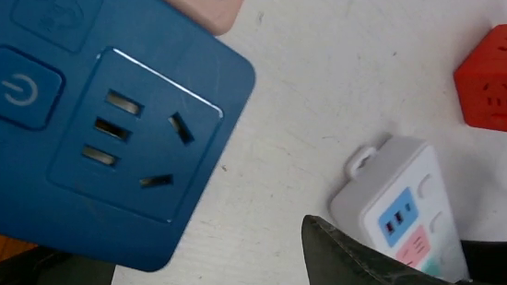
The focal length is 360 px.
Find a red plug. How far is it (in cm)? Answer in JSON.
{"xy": [490, 77], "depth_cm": 26.2}
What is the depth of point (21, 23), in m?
0.07
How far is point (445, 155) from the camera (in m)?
0.31
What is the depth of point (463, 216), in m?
0.36
